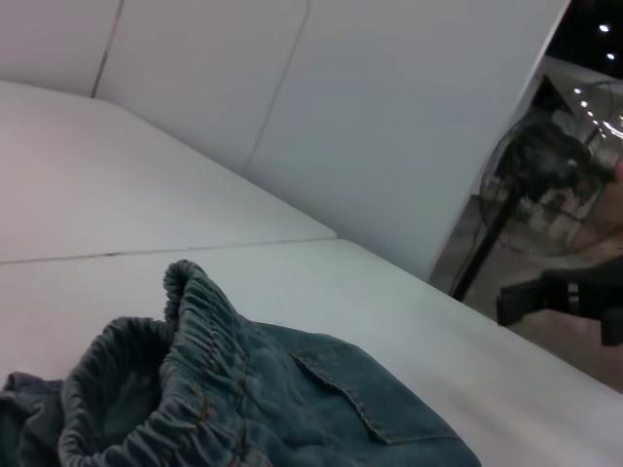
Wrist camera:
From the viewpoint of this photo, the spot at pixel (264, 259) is 0.696 metres away.
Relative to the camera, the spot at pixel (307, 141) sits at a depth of 1.005 metres.
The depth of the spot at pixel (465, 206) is 0.906 metres.
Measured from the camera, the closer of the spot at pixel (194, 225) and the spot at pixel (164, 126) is the spot at pixel (194, 225).
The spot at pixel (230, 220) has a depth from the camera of 0.787 metres.
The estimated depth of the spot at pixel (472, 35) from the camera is 0.878 metres.
